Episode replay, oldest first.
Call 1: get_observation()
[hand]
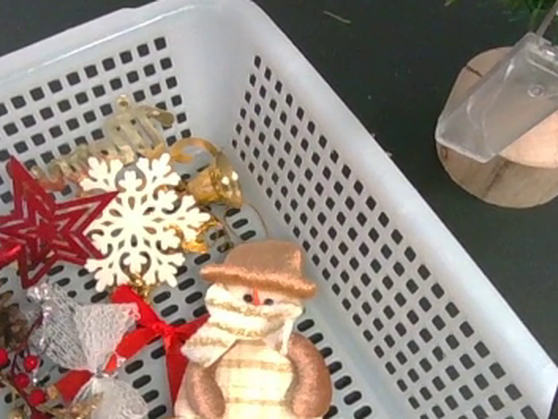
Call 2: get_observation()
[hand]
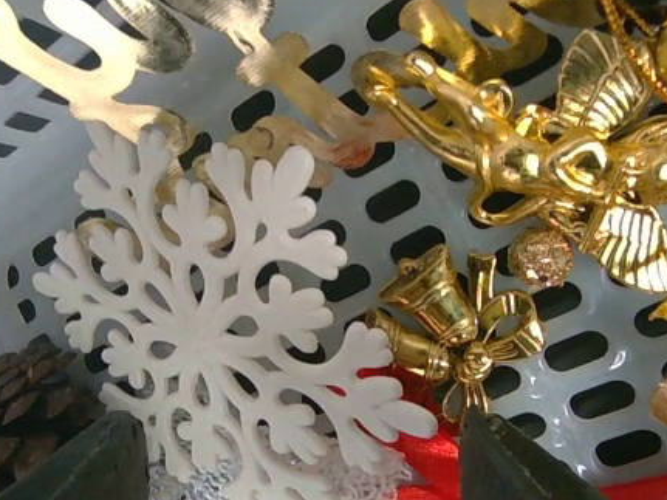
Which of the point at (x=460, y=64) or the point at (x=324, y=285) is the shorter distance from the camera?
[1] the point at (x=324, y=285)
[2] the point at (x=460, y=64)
2
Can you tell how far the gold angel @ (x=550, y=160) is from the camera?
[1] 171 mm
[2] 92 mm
2
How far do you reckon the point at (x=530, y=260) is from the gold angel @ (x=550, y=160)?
18 mm.
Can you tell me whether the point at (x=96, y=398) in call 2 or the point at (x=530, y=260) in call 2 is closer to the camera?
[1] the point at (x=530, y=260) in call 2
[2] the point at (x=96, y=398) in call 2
1
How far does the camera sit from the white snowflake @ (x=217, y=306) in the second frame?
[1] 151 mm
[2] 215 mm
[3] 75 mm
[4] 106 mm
4
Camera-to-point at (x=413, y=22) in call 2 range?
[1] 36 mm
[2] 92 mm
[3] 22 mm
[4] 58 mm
2
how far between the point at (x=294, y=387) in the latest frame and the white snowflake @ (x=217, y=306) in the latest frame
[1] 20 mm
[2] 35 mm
1
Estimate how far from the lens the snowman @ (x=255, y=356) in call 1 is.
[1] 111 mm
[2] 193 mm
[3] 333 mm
3
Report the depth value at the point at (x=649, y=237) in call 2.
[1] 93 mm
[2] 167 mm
1
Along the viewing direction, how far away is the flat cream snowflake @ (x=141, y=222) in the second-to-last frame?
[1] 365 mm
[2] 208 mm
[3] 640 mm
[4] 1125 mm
1
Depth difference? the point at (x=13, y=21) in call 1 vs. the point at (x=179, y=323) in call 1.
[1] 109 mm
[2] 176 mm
1
